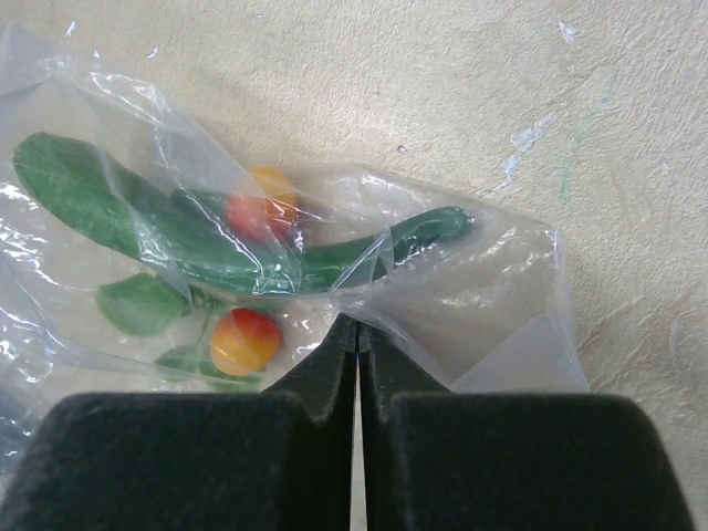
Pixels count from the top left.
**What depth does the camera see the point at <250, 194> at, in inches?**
roughly 6.4 in

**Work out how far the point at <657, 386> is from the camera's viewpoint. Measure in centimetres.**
roughly 11.6 cm

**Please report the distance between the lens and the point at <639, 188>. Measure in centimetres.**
roughly 10.9 cm

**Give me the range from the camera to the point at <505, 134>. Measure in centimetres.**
roughly 12.1 cm

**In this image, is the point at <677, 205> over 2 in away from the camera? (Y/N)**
Y

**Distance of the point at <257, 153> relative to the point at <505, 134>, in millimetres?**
roughly 89 mm

